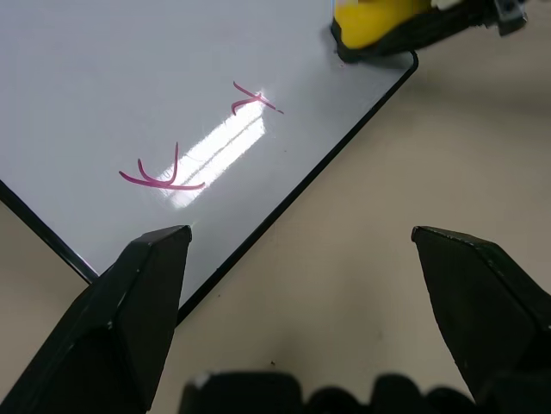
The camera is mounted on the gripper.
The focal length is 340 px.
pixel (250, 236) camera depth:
0.169 meters
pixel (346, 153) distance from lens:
0.211 meters
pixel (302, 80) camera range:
0.211 meters
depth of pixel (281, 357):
0.141 meters
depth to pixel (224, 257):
0.161 meters
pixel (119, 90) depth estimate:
0.160 meters
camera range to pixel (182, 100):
0.172 meters
